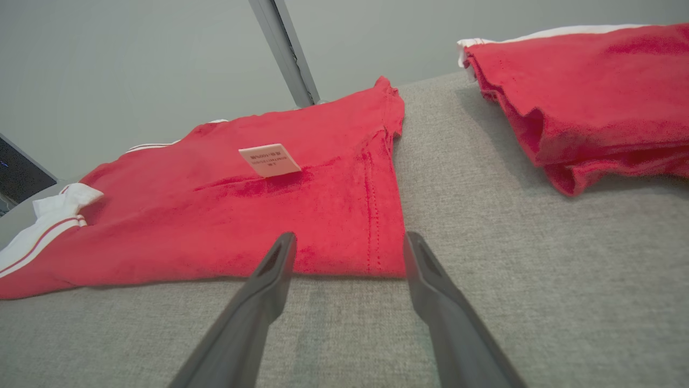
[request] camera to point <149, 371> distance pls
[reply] Approximately 12.2 centimeters.
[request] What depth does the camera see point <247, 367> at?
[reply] Roughly 6.3 centimeters.
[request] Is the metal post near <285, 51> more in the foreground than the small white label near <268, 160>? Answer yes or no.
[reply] No
